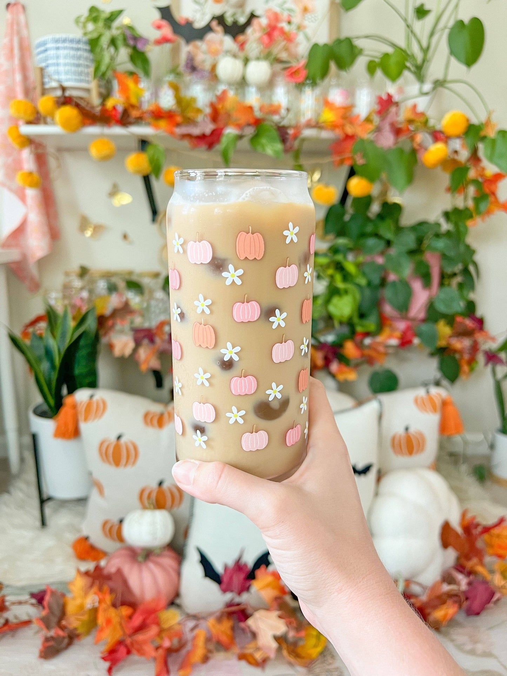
I need the depth offset of the white plant pot at pixel [59, 460] relative to the pink velvet pumpkin at pixel [147, 573], please. I need it in m. It's 0.35 m farther away.
I need the depth offset of the orange tassel on pillow at pixel [67, 419] relative to point [206, 548], please. I need it in m. It's 0.24 m farther away.
What's the range from the camera to point [385, 527], in m? About 1.43 m.
